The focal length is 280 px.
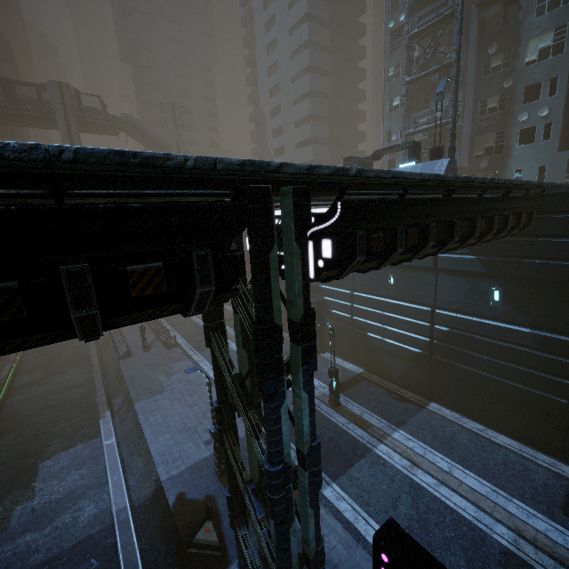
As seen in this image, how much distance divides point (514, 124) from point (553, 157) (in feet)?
13.1

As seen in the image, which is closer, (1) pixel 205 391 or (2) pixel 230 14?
(1) pixel 205 391

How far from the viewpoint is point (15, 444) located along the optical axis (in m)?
17.7

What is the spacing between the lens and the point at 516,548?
32.1ft

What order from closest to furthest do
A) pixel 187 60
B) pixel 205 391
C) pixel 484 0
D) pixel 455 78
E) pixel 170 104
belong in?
pixel 455 78 < pixel 205 391 < pixel 484 0 < pixel 170 104 < pixel 187 60

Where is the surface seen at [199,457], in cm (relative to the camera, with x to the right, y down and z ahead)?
(-431, 878, 1445)

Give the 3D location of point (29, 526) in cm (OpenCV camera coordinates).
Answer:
(-1132, 1077, 1265)

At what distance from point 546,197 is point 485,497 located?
12454 mm

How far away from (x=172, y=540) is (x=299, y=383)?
10686 mm

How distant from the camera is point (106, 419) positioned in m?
18.4

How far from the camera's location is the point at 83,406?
69.1 feet

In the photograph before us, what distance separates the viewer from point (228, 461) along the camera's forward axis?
8172 mm

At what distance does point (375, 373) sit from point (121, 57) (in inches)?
3073

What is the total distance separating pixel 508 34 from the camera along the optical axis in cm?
2216

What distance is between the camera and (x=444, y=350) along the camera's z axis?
53.1 feet

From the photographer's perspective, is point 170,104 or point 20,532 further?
point 170,104

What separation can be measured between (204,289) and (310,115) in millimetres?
44445

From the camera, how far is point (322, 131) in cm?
4153

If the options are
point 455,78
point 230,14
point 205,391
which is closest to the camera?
point 455,78

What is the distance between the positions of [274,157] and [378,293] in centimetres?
3771

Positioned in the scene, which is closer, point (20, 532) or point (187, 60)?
point (20, 532)

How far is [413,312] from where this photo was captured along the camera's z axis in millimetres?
17297

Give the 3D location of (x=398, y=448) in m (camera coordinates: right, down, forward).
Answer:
(5.69, 8.18, 14.18)
